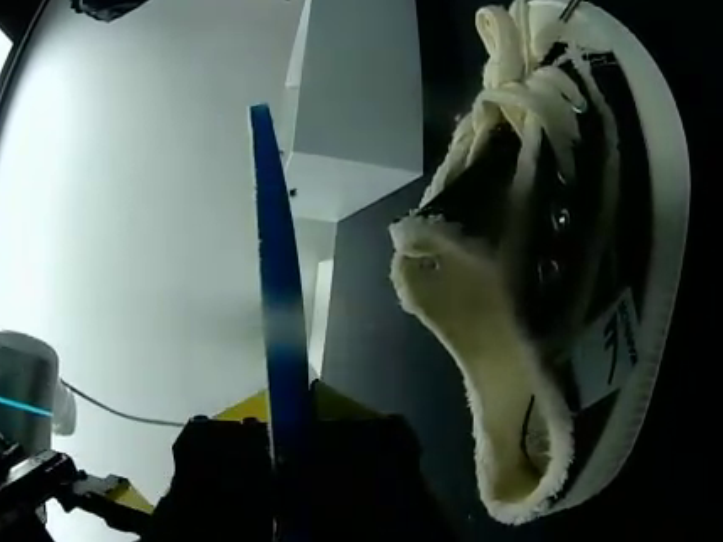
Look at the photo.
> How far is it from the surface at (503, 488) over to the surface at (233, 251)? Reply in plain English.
5 feet
